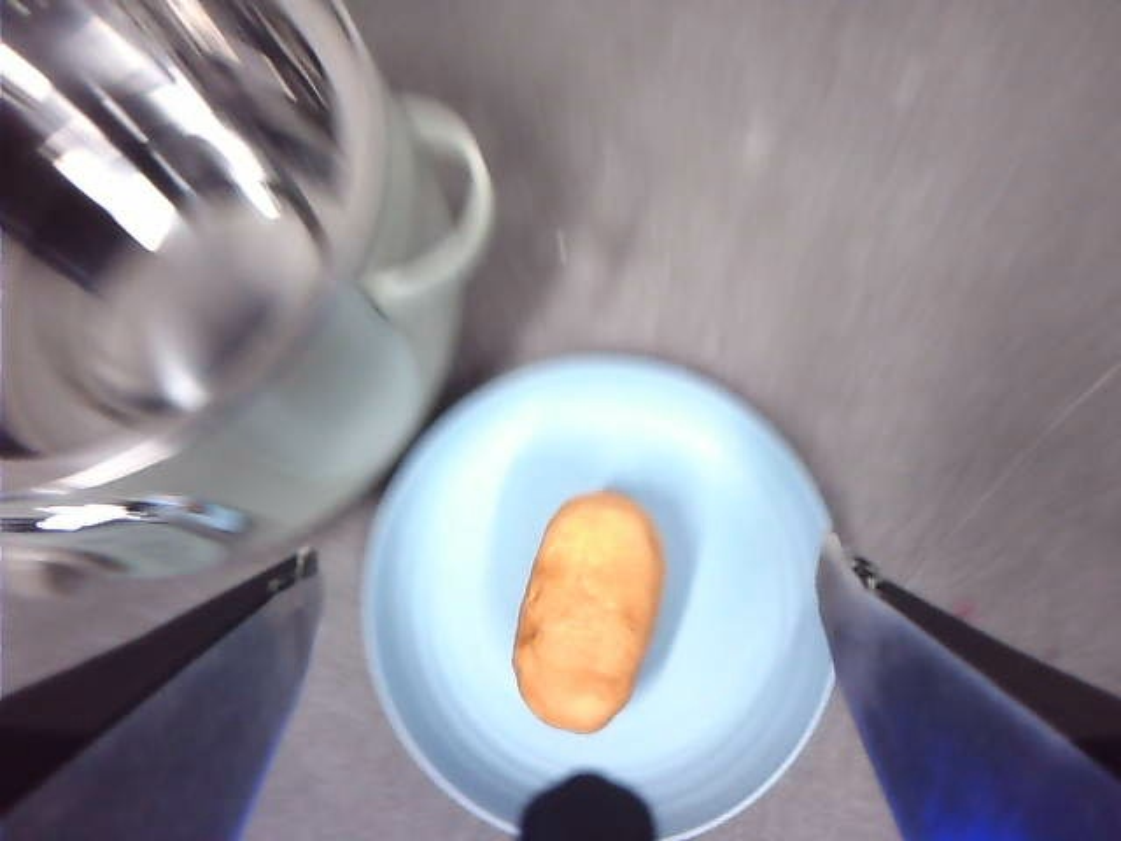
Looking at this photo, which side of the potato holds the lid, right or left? Left
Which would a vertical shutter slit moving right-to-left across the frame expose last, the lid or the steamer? The lid
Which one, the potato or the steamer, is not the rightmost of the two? The steamer
